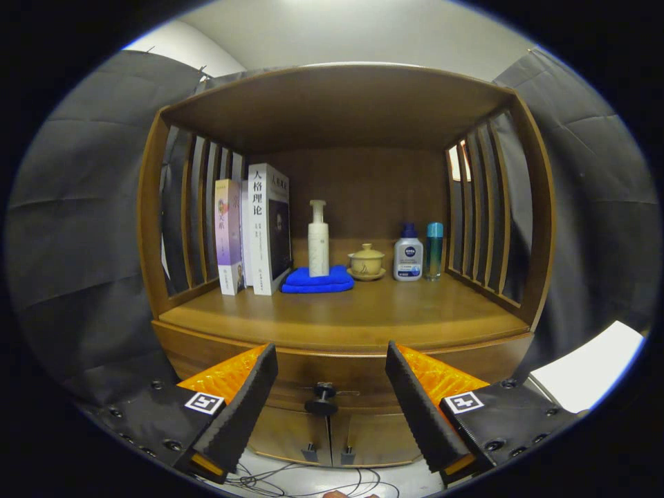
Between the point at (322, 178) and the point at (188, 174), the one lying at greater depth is the point at (322, 178).
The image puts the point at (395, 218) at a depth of 0.545 m.
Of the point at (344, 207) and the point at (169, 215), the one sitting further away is the point at (169, 215).
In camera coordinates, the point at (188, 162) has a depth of 0.324 m.
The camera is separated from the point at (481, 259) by 0.372 m.
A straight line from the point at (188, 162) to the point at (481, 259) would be 0.590 m long.
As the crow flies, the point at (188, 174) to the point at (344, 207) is 0.369 m.
